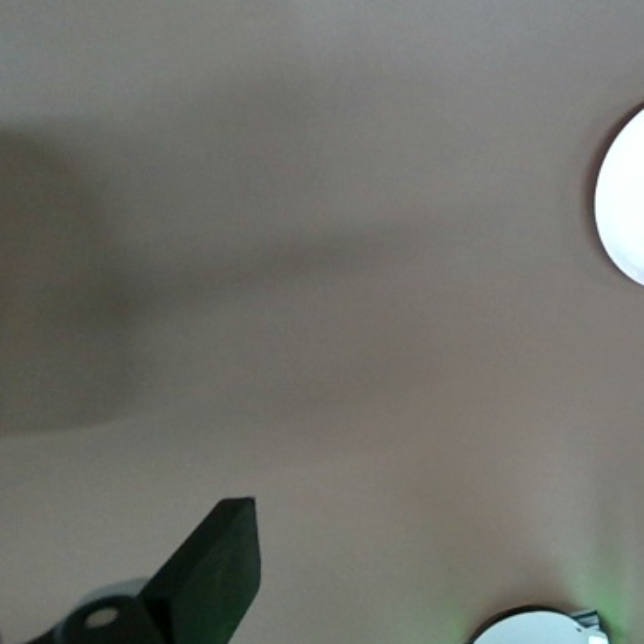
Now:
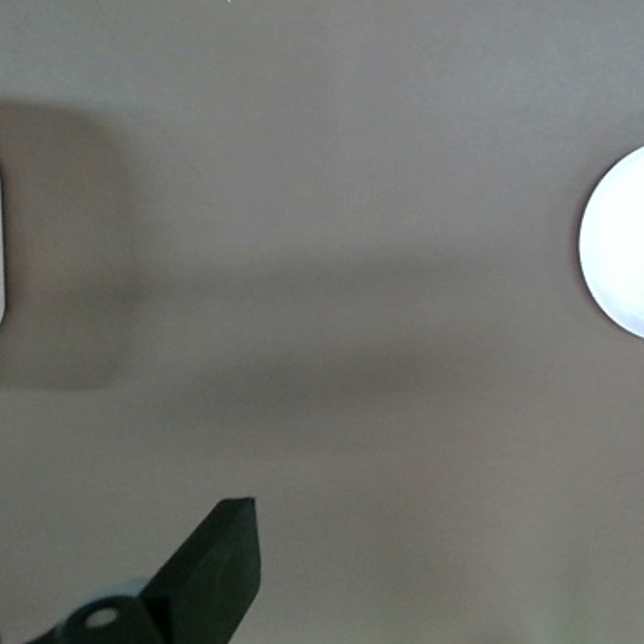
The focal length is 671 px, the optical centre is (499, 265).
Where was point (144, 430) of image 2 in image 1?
[162, 450]
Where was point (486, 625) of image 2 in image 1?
[526, 560]
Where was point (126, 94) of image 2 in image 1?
[66, 102]
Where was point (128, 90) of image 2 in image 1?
[67, 98]
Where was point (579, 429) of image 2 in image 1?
[601, 380]
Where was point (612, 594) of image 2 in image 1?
[638, 515]
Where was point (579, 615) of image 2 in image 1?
[610, 537]
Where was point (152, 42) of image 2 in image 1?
[85, 37]
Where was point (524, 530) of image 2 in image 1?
[555, 476]
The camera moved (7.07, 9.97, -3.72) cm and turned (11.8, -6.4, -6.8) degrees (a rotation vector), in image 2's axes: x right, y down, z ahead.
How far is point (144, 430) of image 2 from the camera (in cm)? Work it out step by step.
In image 1: (162, 450)
Lens distortion: small
Without the rotation = (162, 450) rotated by (-11.8, 6.4, 6.8) degrees = (203, 556)
Shift in y = 556 - 430 = 126 px
Pixels from centre = 556 - 265 = 291 px
Depth = (focal length * move down - pixels from centre * move ahead) / shift = (671 * 9.97 - 291 * (-3.72)) / 126 = (6689.87 - (-1082.52)) / 126 = 7772.39 / 126 = 61.7 cm
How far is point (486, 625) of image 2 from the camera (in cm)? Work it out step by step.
In image 1: (526, 560)
Lens distortion: small
Without the rotation = (526, 560) rotated by (-11.8, 6.4, 6.8) degrees = (561, 754)
Shift in y = 754 - 625 = 129 px
Pixels from centre = 754 - 265 = 489 px
Depth = (focal length * move down - pixels from centre * move ahead) / shift = (671 * 9.97 - 489 * (-3.72)) / 129 = (6689.87 - (-1819.08)) / 129 = 8508.95 / 129 = 66.0 cm
